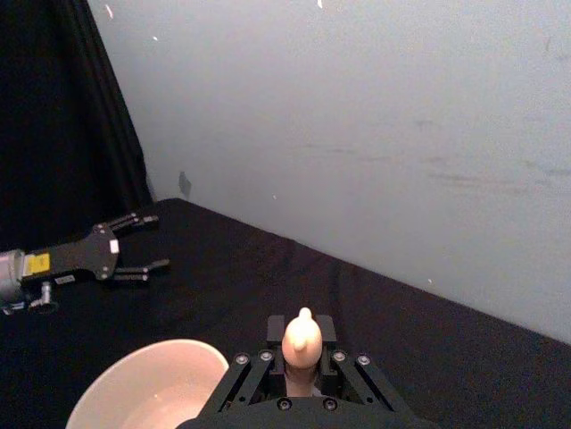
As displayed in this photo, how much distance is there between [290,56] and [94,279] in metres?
0.374

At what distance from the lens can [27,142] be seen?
2.732 feet

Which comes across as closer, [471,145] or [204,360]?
[204,360]

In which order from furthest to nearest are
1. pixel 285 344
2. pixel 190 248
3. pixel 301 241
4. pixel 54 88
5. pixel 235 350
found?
1. pixel 54 88
2. pixel 190 248
3. pixel 301 241
4. pixel 235 350
5. pixel 285 344

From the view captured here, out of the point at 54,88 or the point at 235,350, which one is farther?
the point at 54,88

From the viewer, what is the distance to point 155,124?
855mm

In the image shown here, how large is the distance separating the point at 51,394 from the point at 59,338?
0.334ft

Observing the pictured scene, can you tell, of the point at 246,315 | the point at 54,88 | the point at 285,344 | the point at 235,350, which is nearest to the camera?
the point at 285,344

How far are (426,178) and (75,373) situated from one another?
18.73 inches

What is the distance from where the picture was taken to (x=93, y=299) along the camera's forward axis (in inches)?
21.66

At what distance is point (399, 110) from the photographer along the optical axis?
1.309ft

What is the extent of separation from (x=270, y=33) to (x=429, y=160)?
0.916 feet

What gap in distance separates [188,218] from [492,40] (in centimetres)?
64.3

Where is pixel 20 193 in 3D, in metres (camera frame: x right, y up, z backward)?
(-0.636, 0.051, -0.842)

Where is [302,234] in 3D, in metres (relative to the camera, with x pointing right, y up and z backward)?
(0.032, -0.035, -0.615)

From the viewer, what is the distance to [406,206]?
44.3 cm

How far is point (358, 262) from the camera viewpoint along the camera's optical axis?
0.541m

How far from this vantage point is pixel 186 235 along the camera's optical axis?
712 mm

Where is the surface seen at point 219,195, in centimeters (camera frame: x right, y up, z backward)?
(-14.1, 4.3, -77.0)

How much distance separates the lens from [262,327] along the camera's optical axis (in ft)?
1.459

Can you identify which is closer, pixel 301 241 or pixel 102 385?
pixel 102 385

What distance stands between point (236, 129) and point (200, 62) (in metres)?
0.136

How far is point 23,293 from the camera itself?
36.7 centimetres
